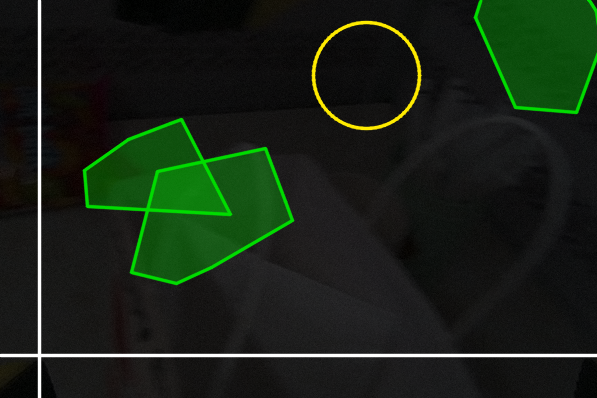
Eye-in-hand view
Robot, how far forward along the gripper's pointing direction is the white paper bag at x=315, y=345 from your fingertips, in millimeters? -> Roughly 160 mm.
